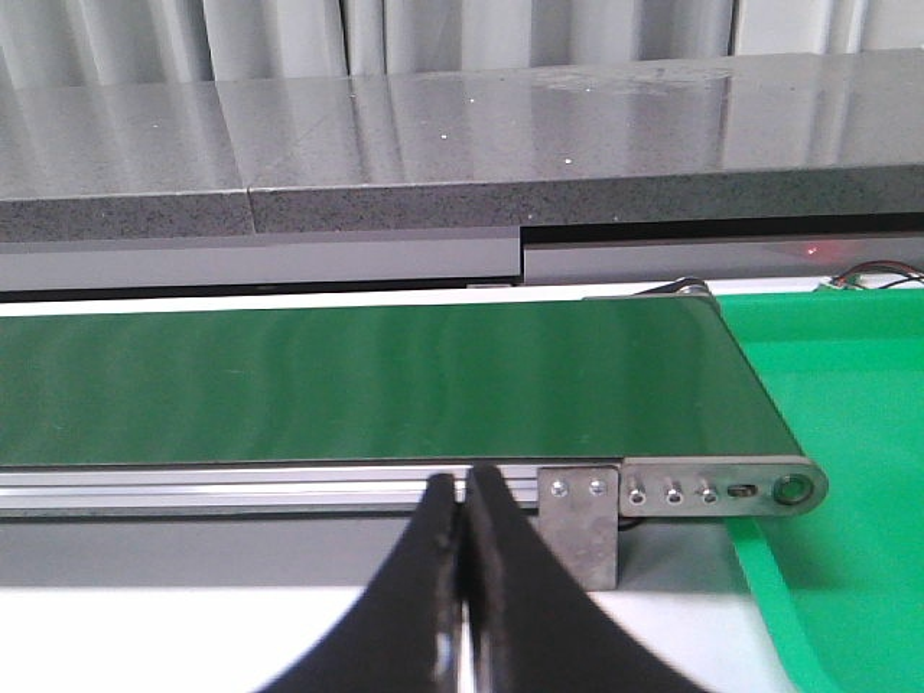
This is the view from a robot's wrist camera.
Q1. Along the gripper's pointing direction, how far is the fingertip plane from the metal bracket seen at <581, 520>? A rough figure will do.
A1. 16 cm

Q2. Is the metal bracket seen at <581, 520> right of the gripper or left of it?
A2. Right

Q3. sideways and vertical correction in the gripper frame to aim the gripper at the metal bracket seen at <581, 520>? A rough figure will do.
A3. 5 cm to the right, then 11 cm down

